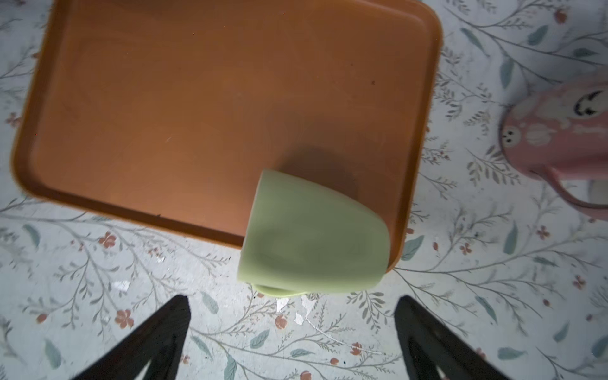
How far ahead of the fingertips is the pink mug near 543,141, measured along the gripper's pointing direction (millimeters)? 125 millimeters
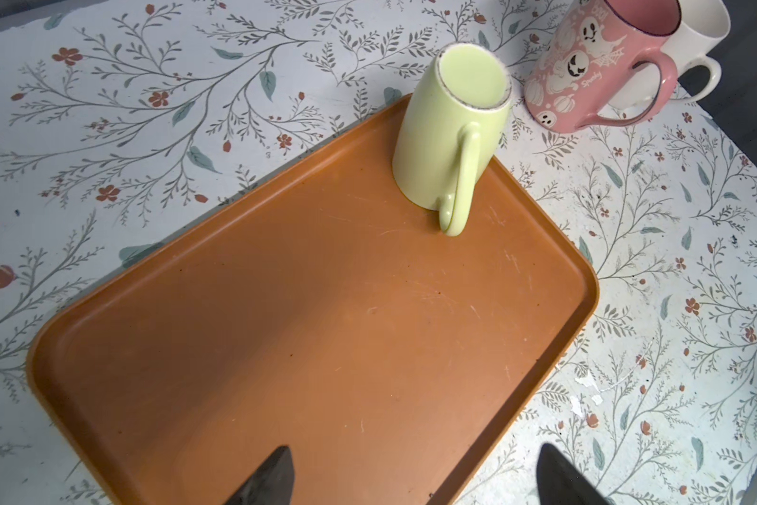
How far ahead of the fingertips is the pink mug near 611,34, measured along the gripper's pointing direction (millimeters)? 258 millimeters
